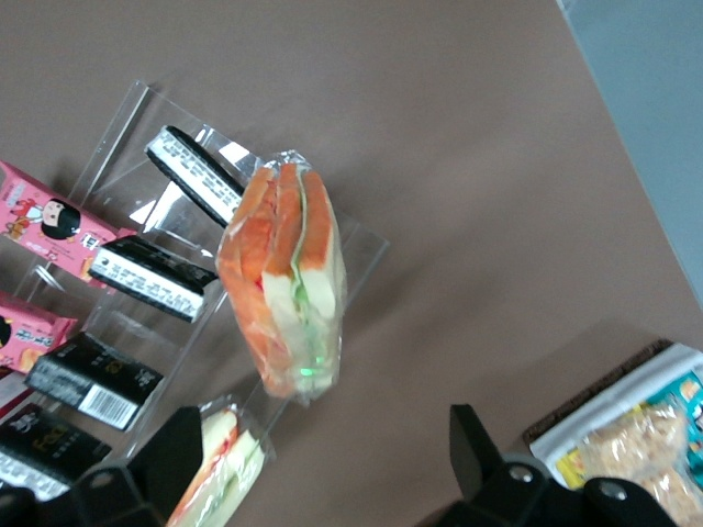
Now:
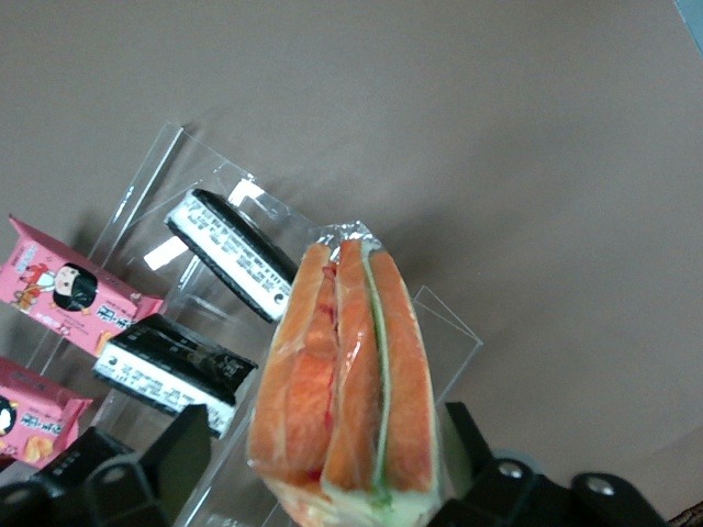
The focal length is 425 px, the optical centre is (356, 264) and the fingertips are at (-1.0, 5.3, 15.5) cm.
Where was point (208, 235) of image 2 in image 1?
[179, 161]
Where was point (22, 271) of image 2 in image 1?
[12, 205]
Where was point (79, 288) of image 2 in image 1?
[64, 219]
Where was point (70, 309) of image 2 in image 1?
[57, 237]
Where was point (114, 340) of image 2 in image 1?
[105, 246]
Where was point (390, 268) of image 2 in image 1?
[316, 179]
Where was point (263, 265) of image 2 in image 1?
[222, 185]
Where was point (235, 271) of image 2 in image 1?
[201, 190]
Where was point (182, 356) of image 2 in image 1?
[160, 261]
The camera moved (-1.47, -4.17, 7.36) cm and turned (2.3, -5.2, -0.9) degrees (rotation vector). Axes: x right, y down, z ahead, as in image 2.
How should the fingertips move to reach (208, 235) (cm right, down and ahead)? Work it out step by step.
Match in image 1: (179, 161)
Lens distortion: small
With the camera's turn undone = (179, 161) rotated by (-2.3, 5.2, 0.9) degrees = (225, 180)
Disparity in y = 180 − 235 = -55 px
Pixels from centre = 180 − 264 = -84 px
Depth = (focal length × move down − pixels from centre × move ahead) / disparity = (425 × (-4.17) − (-84) × 7.36) / (-55) = (-1772.25 − (-618.24)) / (-55) = -1154.01 / (-55) = 21.0 cm
Right of the camera = (x − centre x) × depth / focal length = (208 − 356) × 21.0 / 425 = -7.3 cm
Down from the camera = (y − centre y) × depth / focal length = (235 − 264) × 21.0 / 425 = -1.4 cm
Offset = (right, down, depth) − fingertips = (-7.3, -1.4, 21.0) − (-1.0, 5.3, 15.5) = (-6.3, -6.7, 5.5) cm
Between the fingers? no
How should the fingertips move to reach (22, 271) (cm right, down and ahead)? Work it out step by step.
Match in image 1: (12, 205)
Lens distortion: small
With the camera's turn undone = (12, 205) rotated by (-2.3, 5.2, 0.9) degrees = (74, 221)
Disparity in x = 74 − 22 = 52 px
Pixels from centre = 74 − 356 = -282 px
Depth = (focal length × move right − pixels from centre × move ahead) / disparity = (425 × (-1.47) − (-282) × 7.36) / 52 = (-624.75 − (-2075.52)) / 52 = 1450.77 / 52 = 27.9 cm
Right of the camera ≈ -22.2 cm
Down from the camera ≈ 0.5 cm
Offset = (right, down, depth) − fingertips = (-22.2, 0.5, 27.9) − (-1.0, 5.3, 15.5) = (-21.2, -4.8, 12.4) cm
Between the fingers? no
